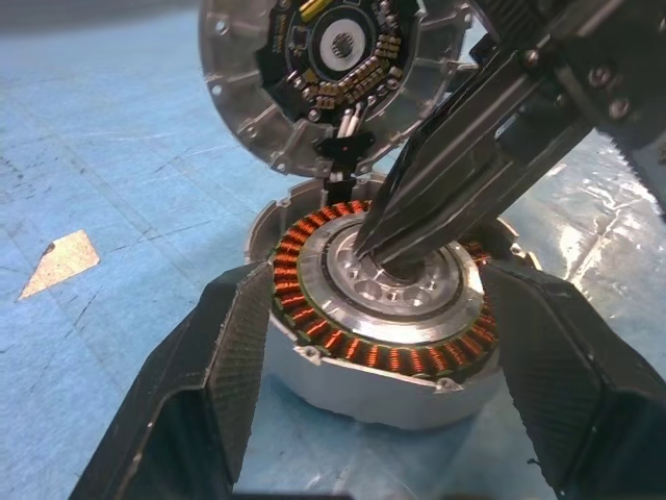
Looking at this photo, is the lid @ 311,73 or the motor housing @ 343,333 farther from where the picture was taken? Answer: the lid
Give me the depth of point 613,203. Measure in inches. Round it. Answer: 9 inches
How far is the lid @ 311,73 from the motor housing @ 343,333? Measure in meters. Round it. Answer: 0.08 meters
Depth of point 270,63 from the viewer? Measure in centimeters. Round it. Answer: 12 centimeters
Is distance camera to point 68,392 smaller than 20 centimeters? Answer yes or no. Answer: yes
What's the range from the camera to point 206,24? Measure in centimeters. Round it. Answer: 11 centimeters
